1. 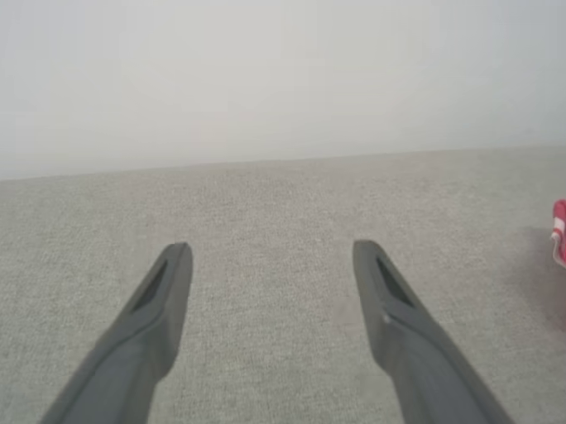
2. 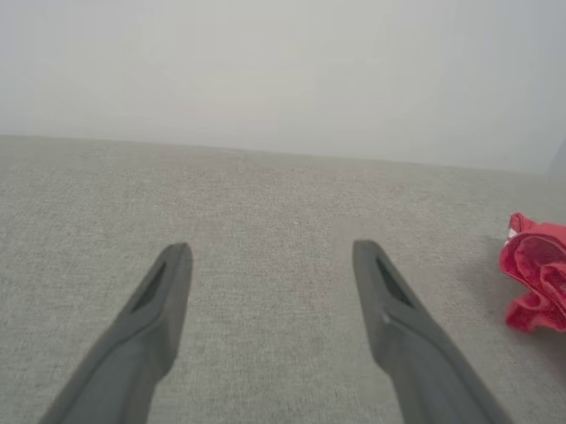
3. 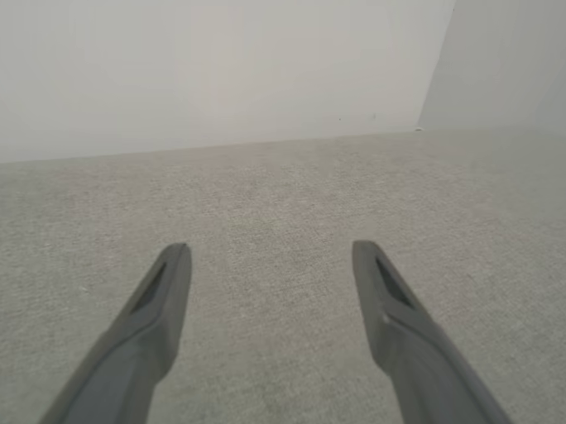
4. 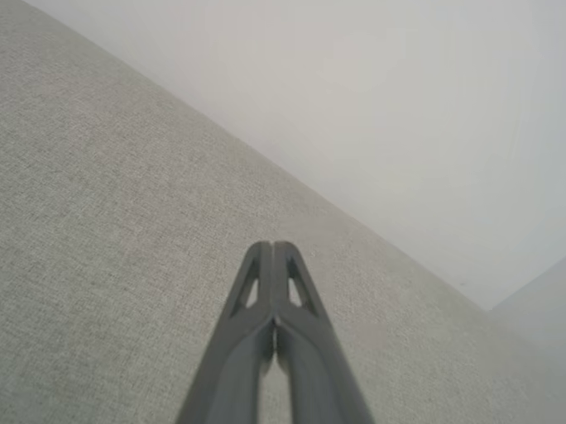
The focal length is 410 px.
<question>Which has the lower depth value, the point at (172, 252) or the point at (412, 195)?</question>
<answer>the point at (172, 252)</answer>
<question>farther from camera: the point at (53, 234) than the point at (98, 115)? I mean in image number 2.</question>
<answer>nope</answer>
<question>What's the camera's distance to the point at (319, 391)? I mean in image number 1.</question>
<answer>203mm</answer>
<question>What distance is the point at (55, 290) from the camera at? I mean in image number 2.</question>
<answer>241mm</answer>
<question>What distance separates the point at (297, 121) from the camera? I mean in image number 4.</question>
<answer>630mm</answer>
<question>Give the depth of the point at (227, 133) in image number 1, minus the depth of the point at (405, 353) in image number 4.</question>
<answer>242mm</answer>
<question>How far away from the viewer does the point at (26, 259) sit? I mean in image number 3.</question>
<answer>223mm</answer>
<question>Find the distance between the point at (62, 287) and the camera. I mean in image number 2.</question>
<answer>244mm</answer>
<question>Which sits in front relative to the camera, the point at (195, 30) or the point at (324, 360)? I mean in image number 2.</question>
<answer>the point at (324, 360)</answer>
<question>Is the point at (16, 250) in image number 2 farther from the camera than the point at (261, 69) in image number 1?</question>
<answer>nope</answer>
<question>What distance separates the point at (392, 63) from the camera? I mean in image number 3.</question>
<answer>620mm</answer>
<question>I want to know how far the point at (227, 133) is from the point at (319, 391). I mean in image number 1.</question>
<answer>435mm</answer>
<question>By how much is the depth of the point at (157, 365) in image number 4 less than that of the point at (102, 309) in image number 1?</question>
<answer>42mm</answer>
